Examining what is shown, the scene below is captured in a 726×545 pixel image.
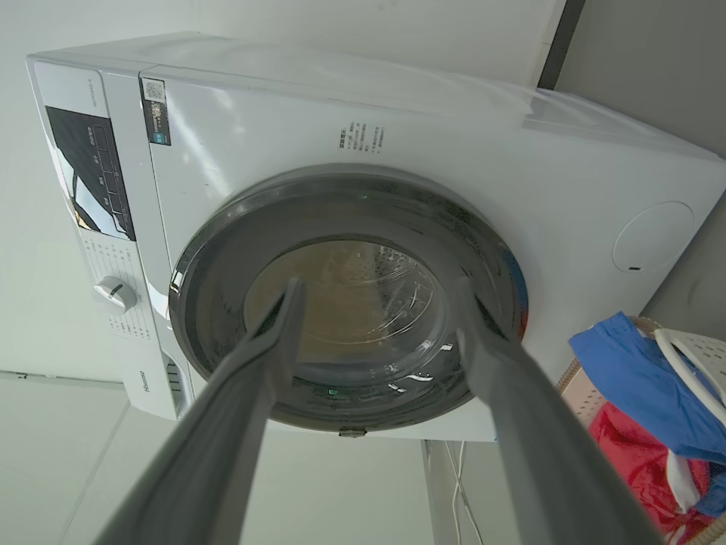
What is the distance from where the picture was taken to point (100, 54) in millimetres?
397

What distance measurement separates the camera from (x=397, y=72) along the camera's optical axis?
26.03 inches

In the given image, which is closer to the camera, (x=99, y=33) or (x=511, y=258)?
(x=511, y=258)

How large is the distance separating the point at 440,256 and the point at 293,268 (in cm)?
20.0

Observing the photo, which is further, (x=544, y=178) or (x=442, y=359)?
(x=442, y=359)

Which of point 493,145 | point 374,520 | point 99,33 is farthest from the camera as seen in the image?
point 374,520

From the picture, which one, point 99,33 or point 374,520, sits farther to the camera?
point 374,520

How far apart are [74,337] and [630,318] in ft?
5.344

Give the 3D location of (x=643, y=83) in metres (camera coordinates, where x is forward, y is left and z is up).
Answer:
(0.627, -0.495, 0.333)

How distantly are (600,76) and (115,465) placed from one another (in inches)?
66.85

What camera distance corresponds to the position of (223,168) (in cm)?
41.5

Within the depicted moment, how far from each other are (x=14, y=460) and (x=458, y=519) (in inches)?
57.52

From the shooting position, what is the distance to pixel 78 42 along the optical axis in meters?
0.821

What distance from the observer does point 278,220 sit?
408 millimetres

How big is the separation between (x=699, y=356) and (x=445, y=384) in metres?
0.325

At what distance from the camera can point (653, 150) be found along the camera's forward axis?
41.6cm

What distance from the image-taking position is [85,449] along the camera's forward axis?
4.052 feet

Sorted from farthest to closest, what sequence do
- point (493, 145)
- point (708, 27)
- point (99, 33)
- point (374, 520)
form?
point (374, 520) > point (99, 33) > point (708, 27) > point (493, 145)

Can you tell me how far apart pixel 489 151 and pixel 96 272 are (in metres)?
0.537

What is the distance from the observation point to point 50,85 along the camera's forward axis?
38.0cm

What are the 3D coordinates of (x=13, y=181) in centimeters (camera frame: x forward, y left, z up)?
(100.2, 94.3, 24.6)

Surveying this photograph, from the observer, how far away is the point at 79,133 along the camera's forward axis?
406mm

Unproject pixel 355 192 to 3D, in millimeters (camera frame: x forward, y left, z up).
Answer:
(384, 7, 82)
